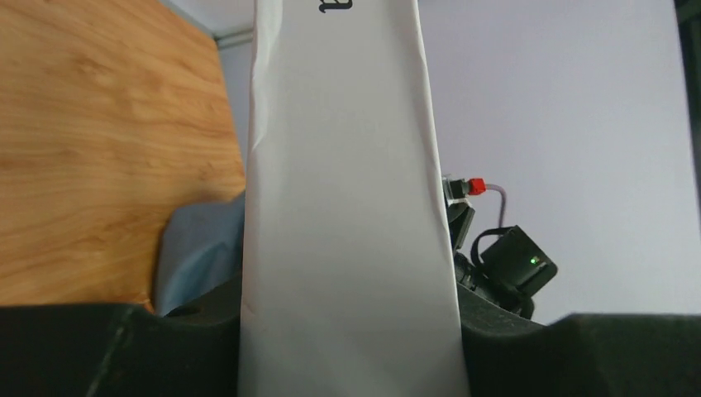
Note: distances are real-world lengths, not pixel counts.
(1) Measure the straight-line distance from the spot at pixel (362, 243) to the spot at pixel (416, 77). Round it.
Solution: about 5 cm
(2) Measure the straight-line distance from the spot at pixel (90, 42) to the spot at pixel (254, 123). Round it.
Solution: about 44 cm
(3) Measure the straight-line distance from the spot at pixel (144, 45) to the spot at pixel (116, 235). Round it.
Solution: about 28 cm
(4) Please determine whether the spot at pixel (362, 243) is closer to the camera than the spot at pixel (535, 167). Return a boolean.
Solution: true
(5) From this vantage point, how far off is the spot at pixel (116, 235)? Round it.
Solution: about 39 cm
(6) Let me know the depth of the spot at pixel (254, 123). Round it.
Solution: about 10 cm
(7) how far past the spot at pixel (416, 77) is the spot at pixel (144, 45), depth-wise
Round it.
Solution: about 39 cm
